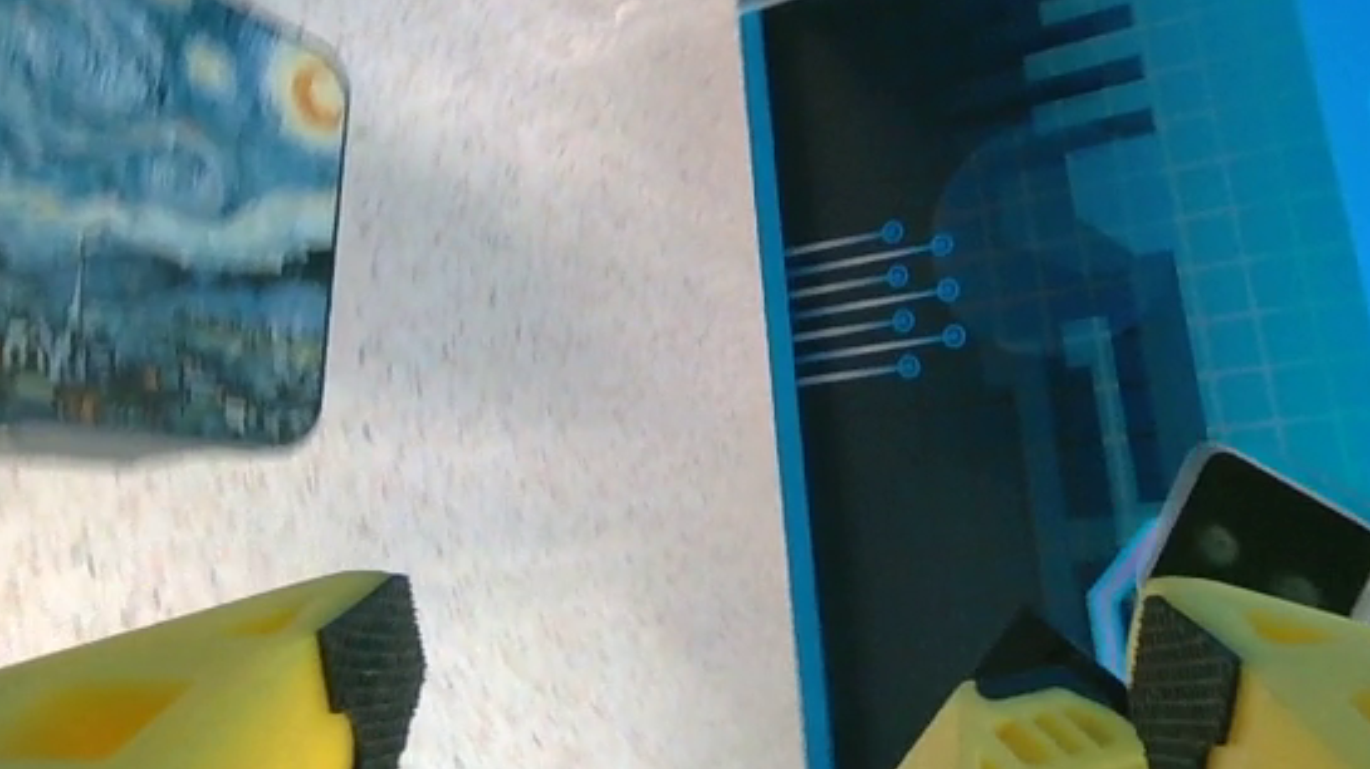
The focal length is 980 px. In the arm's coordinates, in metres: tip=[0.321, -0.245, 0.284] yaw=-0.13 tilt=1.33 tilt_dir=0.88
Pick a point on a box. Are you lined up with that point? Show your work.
Box: pixel (126, 192)
Where the gripper would land, going straight down: left of the image
Offset right in the image ≈ 0.027 m
Offset up in the image ≈ 0.118 m
Image right, in the arm's axes = (cos(yaw), sin(yaw)) = (cos(-0.13), sin(-0.13)) = (0.992, -0.130)
Image up, in the arm's axes = (-sin(yaw), cos(yaw)) = (0.130, 0.992)
Move = offset right · image right + offset up · image up = 0.027 · (0.992, -0.130) + 0.118 · (0.130, 0.992) = (0.042, 0.114) m
Target = tip + move = (0.321, -0.245) + (0.042, 0.114) = (0.363, -0.131) m
Length of the move = √(0.042² + 0.114²) = 0.121 m
Lined up (within 0.02 m)? 0.121 ≥ 0.02, so no
